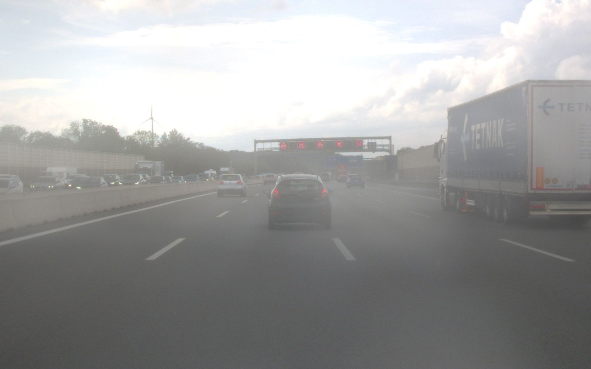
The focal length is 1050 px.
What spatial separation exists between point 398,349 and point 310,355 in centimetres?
84

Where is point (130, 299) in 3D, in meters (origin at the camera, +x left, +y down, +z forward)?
(1.95, 1.41, 12.57)

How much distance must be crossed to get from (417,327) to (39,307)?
439 centimetres

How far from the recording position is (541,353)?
8.82 meters

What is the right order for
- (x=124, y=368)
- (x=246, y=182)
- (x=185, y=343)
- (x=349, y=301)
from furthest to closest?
(x=246, y=182) → (x=349, y=301) → (x=185, y=343) → (x=124, y=368)

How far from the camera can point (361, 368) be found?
8166mm

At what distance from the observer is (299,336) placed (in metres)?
9.79

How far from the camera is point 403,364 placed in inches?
324

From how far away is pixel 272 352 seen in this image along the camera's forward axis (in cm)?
890

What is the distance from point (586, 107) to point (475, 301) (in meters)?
16.0

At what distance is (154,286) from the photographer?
45.7 feet

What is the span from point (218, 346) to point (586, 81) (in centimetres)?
1999

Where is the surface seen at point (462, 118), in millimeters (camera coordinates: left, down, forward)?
(-6412, -2352, 40128)

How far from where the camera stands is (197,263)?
58.0ft

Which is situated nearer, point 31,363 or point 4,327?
point 31,363

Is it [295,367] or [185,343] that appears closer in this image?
[295,367]

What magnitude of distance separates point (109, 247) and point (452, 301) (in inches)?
398

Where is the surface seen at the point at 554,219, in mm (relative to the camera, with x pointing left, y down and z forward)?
(-7102, 1037, 28701)

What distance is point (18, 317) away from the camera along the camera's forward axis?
11.1 meters

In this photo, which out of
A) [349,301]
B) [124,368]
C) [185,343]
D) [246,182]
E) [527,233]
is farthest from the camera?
[246,182]

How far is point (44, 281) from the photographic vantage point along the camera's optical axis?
14717mm

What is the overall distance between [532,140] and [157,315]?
63.3 feet

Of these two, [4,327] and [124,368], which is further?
[4,327]
